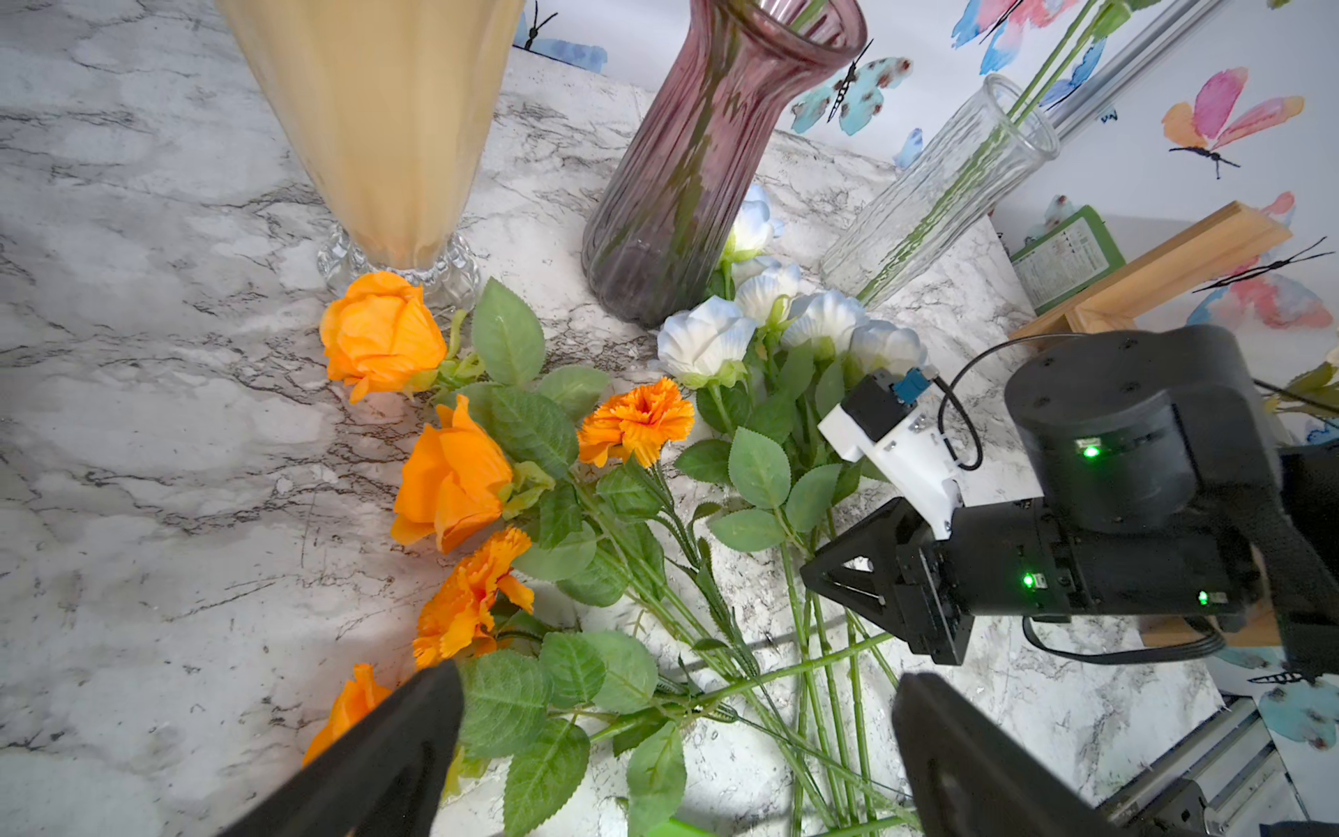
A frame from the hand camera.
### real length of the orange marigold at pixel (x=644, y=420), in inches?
Roughly 2.3 inches at its longest.

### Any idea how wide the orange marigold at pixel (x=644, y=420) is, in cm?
About 4.0 centimetres across.

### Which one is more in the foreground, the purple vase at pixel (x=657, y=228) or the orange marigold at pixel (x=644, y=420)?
The orange marigold is nearer.

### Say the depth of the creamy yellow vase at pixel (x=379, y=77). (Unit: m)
Maybe 0.166 metres.

